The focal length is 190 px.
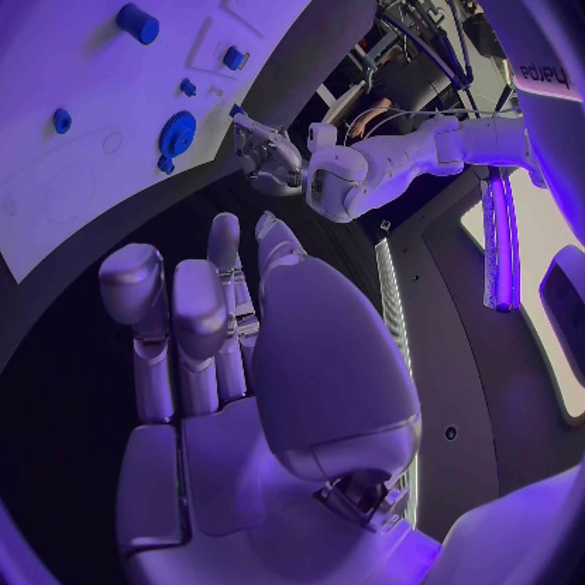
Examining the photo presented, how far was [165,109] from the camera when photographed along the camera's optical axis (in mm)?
150

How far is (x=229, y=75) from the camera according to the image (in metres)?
0.187

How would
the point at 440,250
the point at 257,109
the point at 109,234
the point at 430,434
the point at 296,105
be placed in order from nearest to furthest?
the point at 109,234
the point at 257,109
the point at 296,105
the point at 430,434
the point at 440,250

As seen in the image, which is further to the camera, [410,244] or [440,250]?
[410,244]

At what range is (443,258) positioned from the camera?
63.58 inches

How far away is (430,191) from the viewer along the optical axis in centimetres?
219.8

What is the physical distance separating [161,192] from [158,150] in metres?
0.100

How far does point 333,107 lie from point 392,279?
1565 mm

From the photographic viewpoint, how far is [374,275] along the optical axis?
219.2 cm

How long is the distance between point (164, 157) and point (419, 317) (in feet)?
6.240

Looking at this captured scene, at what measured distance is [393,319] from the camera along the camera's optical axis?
5.668ft

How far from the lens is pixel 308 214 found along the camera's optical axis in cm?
152.1

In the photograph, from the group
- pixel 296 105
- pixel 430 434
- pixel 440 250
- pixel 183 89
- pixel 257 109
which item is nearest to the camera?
pixel 183 89

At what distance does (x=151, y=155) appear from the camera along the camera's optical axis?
0.184m

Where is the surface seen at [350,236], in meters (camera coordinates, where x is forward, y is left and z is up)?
(2.110, -0.673, 0.517)

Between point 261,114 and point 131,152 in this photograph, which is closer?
point 131,152

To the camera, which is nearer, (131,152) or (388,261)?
(131,152)

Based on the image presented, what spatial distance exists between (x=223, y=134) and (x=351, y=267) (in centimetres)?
163.8

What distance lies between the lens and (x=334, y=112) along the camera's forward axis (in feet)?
4.132

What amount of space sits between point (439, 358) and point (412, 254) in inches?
45.61

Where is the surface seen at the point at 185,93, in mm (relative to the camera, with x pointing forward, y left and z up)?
(150, 121, 185)

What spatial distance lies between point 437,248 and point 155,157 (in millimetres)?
2378

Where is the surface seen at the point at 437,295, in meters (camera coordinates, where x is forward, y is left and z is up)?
(1.477, -1.343, -0.032)
